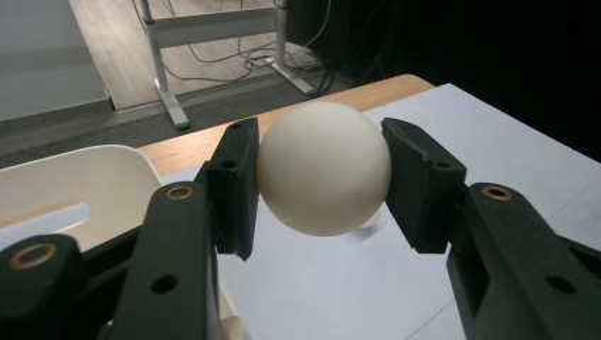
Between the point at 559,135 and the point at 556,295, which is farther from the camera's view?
the point at 559,135

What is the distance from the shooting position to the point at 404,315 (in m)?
0.285

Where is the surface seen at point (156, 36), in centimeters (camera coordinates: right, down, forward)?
(-73.0, -68.2, 155.3)

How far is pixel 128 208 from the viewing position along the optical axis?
23.8 centimetres

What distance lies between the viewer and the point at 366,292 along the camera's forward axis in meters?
0.298

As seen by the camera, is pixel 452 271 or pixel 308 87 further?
pixel 308 87

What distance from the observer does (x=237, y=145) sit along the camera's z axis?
3.70 inches

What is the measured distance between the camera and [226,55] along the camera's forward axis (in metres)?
2.271

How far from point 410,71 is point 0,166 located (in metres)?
1.898

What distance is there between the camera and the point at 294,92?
195.2 centimetres

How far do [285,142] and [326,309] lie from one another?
23.0 cm

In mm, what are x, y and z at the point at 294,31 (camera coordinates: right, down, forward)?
(-42, -919, 2037)

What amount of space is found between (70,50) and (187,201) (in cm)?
176.0

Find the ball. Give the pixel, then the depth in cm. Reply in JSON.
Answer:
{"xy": [323, 169], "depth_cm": 9.7}

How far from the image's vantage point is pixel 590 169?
475 mm

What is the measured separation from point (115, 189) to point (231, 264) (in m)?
0.134

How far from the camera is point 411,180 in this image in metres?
0.090

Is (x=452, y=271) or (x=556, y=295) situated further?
(x=452, y=271)
